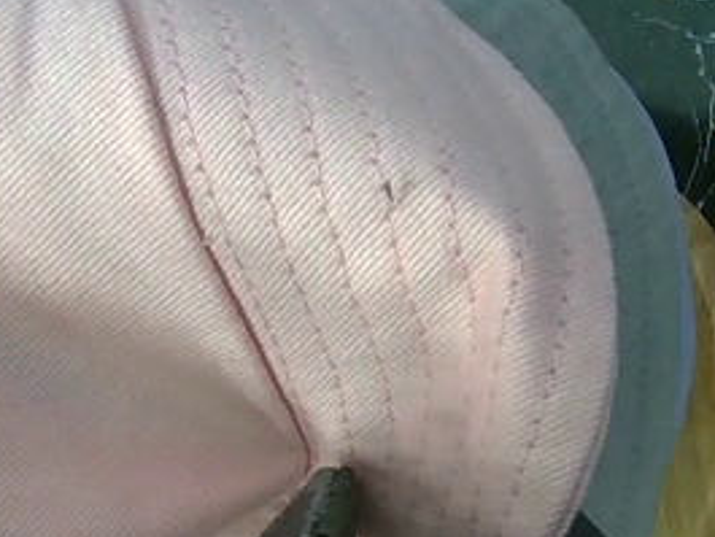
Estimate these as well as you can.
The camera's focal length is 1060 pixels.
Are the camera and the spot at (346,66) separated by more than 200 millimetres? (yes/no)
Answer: No.
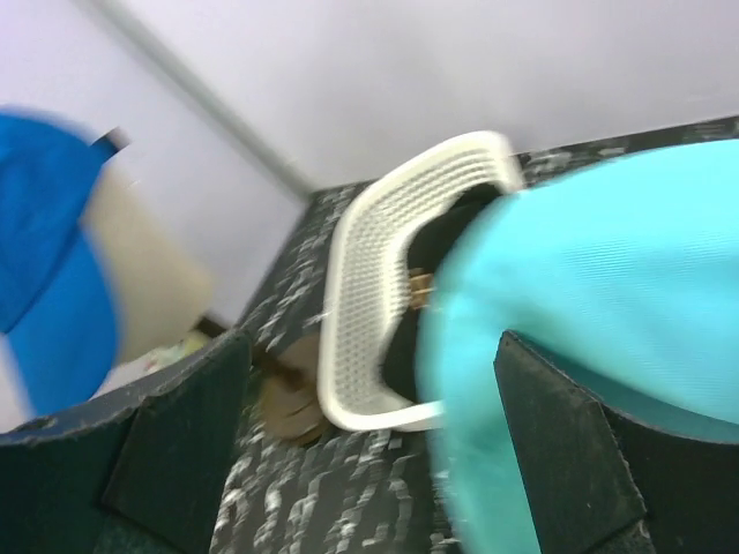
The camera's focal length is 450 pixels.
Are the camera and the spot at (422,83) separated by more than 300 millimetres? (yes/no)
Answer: Yes.
